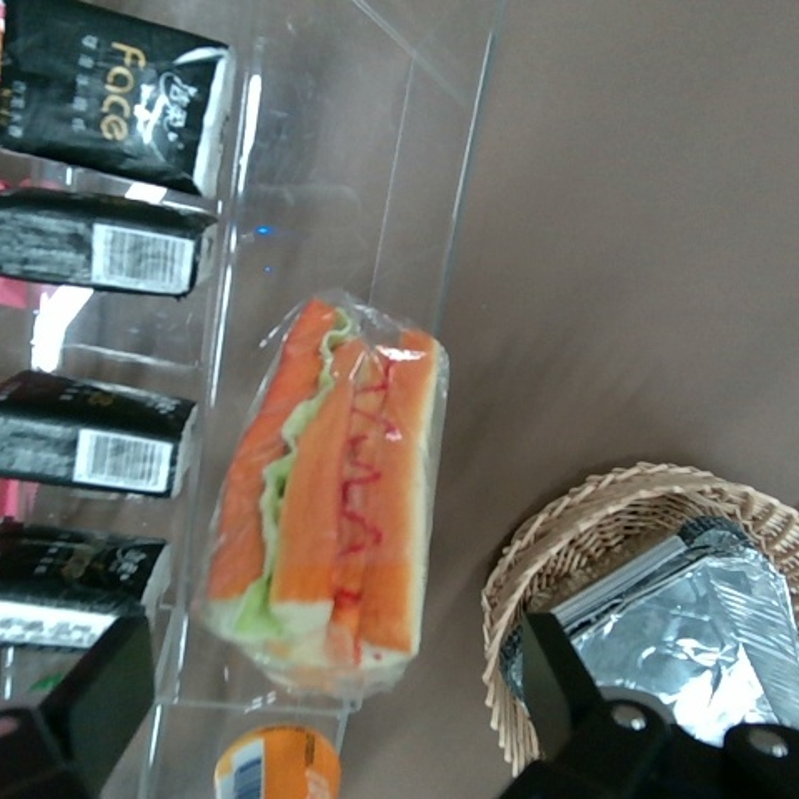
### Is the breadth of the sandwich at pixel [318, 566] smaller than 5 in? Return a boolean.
True

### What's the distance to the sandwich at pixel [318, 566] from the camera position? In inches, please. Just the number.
5.1

